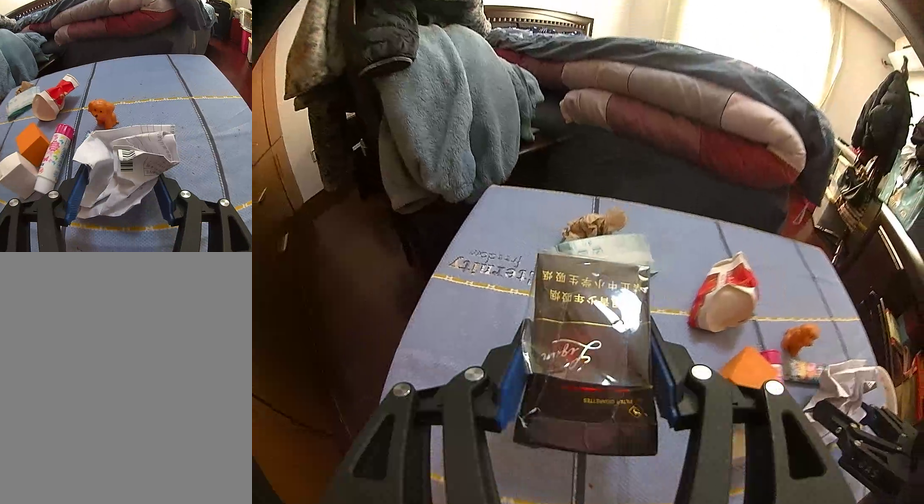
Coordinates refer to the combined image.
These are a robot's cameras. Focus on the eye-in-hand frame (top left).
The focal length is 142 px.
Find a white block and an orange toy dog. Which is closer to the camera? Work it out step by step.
White block: pixel (15, 172), depth ≈ 10.8 cm
Orange toy dog: pixel (103, 113), depth ≈ 15.6 cm
Comparison: 10.8 < 15.6
Answer: white block
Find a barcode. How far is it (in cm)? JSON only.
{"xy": [127, 156], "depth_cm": 9.2}
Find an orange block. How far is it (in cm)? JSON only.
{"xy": [33, 144], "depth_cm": 14.1}
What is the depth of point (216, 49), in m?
1.311
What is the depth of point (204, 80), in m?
0.205
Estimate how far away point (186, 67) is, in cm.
23.5
